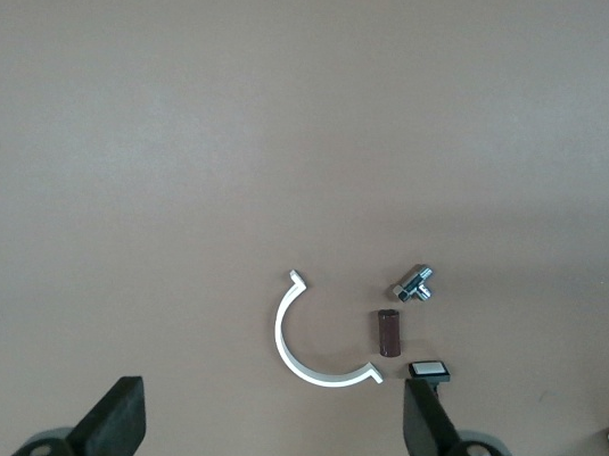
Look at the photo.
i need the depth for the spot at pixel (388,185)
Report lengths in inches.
Roughly 23.8 in.

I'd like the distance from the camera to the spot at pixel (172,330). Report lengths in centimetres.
I'd say 62.6 cm.

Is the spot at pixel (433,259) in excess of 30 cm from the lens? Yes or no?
yes

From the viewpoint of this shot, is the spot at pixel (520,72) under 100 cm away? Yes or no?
yes

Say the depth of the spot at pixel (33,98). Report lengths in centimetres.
Roughly 58.9 cm from the viewpoint.

